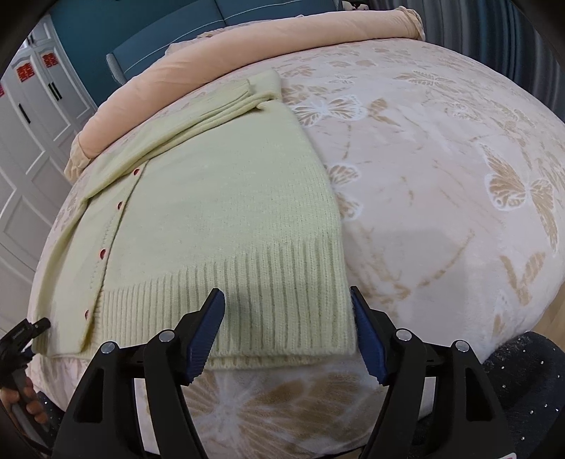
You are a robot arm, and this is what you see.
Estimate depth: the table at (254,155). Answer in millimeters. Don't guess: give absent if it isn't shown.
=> absent
Is a cream knit cardigan visible? (Y/N)
=> Y
How far is the spot at pixel (430,182) to the spot at pixel (144,321) (millimeters)?
=> roughly 243mm
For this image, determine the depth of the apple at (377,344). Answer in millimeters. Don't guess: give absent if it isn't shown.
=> absent
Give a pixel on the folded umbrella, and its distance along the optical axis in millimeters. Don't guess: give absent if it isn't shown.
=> absent
